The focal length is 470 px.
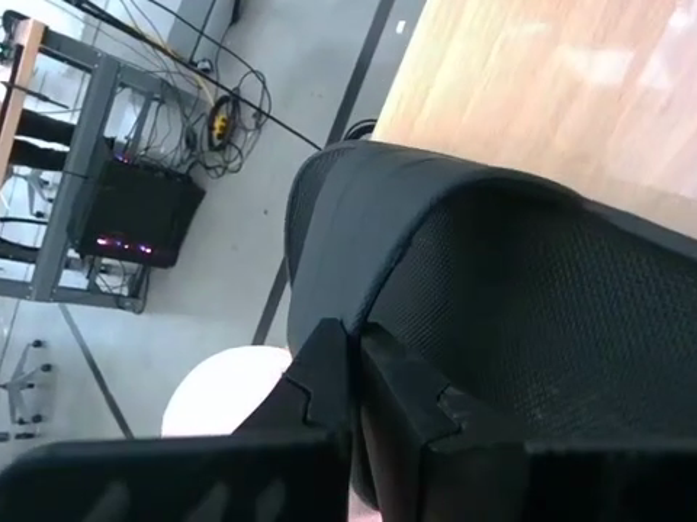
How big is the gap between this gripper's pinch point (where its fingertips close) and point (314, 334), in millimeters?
17

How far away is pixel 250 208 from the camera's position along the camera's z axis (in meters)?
1.993

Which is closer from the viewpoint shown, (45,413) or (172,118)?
(172,118)

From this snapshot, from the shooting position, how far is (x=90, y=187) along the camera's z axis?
6.539 ft

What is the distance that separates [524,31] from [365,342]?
14.7 cm

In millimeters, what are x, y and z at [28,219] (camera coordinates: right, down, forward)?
(-1890, -245, 2633)

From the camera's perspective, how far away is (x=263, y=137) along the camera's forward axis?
2025mm

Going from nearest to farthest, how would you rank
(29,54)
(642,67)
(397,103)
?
1. (642,67)
2. (397,103)
3. (29,54)

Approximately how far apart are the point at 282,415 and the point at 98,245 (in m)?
2.339

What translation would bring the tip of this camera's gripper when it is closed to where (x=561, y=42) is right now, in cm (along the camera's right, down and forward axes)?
(7.2, -9.7, 6.0)

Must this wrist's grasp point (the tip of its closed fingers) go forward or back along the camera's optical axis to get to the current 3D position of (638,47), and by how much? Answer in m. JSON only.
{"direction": "forward", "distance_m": 0.043}

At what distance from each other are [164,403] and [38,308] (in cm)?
223.6

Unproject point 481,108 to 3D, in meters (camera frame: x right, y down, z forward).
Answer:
(0.051, -0.059, 0.185)

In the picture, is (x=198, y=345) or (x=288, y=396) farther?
(x=198, y=345)

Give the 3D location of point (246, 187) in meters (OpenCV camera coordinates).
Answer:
(-0.453, -0.322, 2.042)

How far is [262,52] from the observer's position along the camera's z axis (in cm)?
214.3

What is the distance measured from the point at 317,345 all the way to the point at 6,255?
2715mm

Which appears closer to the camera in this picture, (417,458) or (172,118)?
(417,458)

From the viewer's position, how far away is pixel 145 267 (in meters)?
2.478

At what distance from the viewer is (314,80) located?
73.21 inches

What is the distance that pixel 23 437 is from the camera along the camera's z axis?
10.687ft

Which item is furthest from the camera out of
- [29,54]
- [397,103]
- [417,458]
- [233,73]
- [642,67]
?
[233,73]

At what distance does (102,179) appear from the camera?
1977 mm

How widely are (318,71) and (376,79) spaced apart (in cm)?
32.9

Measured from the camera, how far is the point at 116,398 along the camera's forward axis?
252.6 cm

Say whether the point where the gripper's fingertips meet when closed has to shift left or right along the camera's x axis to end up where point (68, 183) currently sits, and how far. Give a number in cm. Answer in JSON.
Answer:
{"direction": "left", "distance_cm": 125.3}

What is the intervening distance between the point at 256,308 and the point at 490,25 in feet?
5.742
